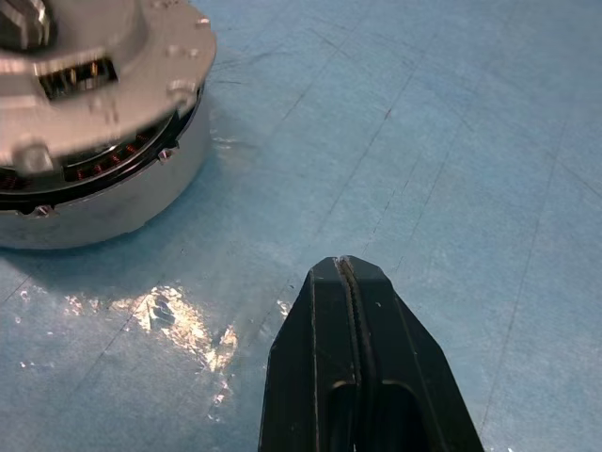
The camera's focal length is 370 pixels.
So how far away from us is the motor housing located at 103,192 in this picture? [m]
approx. 0.102 m

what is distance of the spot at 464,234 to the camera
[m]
approx. 0.159 m

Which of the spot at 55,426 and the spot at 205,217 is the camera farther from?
the spot at 205,217

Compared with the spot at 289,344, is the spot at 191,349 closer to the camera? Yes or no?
no

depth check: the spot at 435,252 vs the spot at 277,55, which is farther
the spot at 277,55

